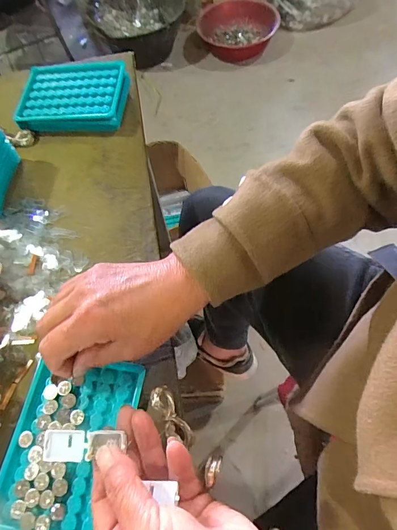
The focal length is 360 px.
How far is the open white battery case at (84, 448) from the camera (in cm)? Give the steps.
Edge pixels: (43, 445), (126, 446)
True size ≈ 5.6 cm
Size in the image = sqrt((126 - 43)^2 + (446 - 445)^2) = 83 px
Distance = focal length * true size / size in the image = 360 * 5.6 / 83 = 24.3 cm
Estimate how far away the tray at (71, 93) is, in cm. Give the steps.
Edge pixels: (20, 98), (128, 95)
True size ≈ 13.9 cm
Size in the image = sqrt((128 - 20)^2 + (98 - 95)^2) = 108 px
Distance = focal length * true size / size in the image = 360 * 13.9 / 108 = 46.3 cm
